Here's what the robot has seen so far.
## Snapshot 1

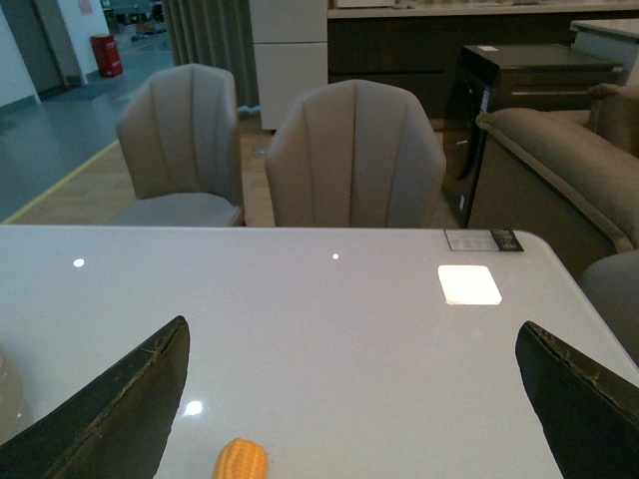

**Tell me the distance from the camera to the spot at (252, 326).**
602 mm or so.

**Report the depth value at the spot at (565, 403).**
Roughly 82 mm from the viewpoint.

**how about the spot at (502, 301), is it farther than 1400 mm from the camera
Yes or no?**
no

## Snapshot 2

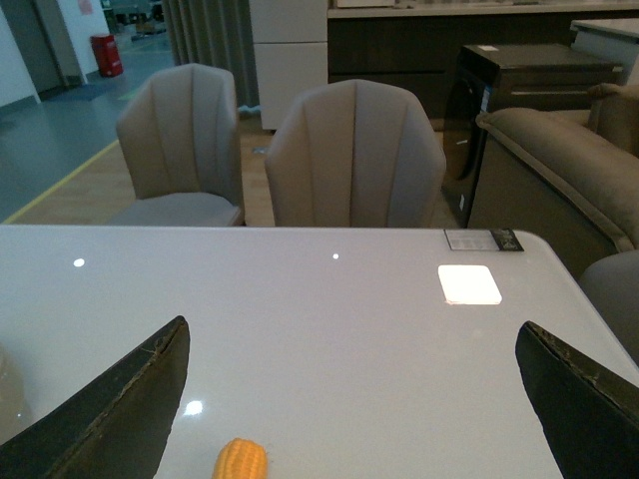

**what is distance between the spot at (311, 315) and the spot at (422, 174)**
Around 514 mm, point to point.

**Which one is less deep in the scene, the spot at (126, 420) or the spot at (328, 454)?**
The nearer one is the spot at (126, 420).

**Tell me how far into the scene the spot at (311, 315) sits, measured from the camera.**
The camera is 618 mm from the spot at (311, 315).

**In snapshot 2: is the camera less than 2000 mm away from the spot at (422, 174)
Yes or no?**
yes

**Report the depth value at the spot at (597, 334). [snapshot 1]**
Estimated at 578 mm.

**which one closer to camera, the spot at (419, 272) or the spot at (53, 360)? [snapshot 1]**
The closer one is the spot at (53, 360).

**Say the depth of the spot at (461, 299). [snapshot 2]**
Estimated at 646 mm.

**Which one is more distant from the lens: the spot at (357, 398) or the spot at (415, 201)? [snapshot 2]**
The spot at (415, 201) is the more distant one.

